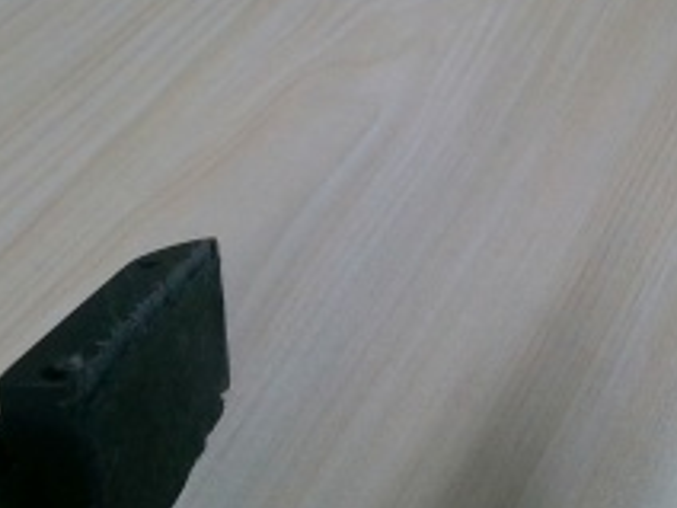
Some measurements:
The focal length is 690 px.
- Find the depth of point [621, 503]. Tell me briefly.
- Estimated at 0.142 meters.
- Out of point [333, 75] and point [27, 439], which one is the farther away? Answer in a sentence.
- Point [333, 75] is the farther one.
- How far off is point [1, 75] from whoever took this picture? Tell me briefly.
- Maybe 0.220 meters.
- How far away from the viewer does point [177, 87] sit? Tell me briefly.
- About 0.210 meters.
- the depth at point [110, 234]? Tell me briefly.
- Depth: 0.189 meters.
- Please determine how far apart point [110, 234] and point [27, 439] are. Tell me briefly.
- roughly 0.127 meters
